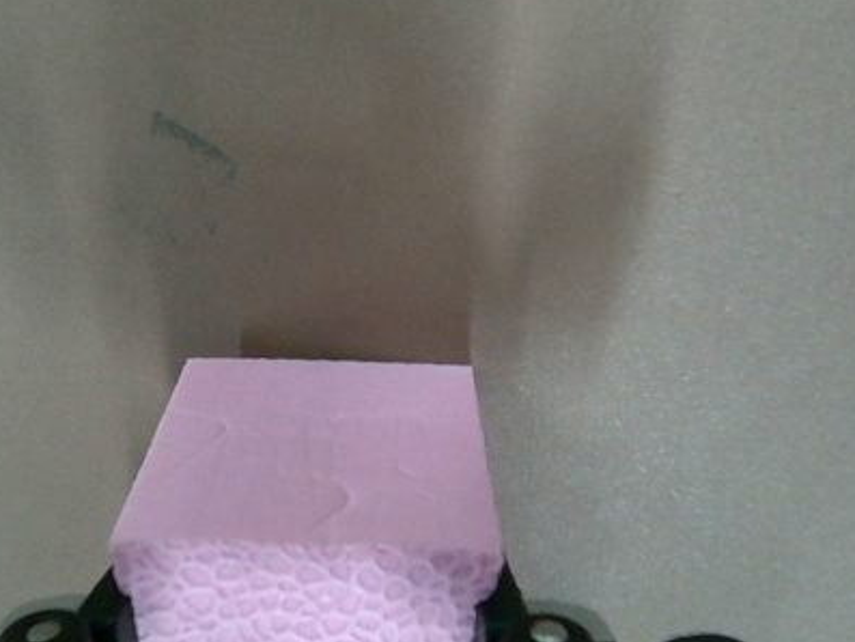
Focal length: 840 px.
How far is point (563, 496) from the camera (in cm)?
18.2
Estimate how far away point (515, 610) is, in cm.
12.4
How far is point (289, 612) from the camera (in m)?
0.12
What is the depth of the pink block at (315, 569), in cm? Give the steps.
Real span ≈ 5.7 cm
Edge pixels: (115, 569), (500, 569)
Apparent span = 500 - 115 = 385 px
Depth = focal length * real span / apparent span = 840 * 5.7 / 385 = 12.4 cm
